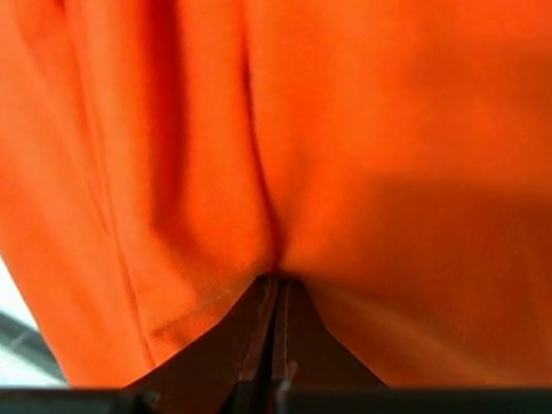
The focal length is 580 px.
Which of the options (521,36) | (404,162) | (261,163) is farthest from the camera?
(261,163)

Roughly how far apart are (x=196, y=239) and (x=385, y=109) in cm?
6.7

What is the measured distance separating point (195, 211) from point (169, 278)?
2.2cm

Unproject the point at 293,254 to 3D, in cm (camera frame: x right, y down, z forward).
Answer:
(0.4, 1.2, 14.4)

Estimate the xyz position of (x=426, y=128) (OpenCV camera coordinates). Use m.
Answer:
(0.029, -0.015, 0.112)

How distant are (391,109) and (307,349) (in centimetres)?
4.9

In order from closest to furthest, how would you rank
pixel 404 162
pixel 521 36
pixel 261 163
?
1. pixel 521 36
2. pixel 404 162
3. pixel 261 163

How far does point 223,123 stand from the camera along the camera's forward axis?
0.463 ft

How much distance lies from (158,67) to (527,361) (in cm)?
10.9

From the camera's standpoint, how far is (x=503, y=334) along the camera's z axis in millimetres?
124

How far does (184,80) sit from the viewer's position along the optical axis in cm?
14.3

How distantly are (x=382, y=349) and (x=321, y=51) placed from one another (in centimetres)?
7.3

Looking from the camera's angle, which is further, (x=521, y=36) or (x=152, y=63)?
(x=152, y=63)

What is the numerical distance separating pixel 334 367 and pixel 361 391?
0.184 ft

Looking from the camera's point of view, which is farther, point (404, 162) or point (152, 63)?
point (152, 63)

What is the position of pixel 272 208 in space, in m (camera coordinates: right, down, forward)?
(-0.001, 0.000, 0.144)

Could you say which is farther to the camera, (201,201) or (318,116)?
(201,201)

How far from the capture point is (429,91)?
108 mm

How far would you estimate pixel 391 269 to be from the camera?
13.0cm

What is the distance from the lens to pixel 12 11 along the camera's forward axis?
0.16m

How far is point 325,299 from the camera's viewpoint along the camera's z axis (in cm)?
14.5

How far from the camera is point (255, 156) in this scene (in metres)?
0.14

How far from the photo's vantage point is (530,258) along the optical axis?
11.4cm
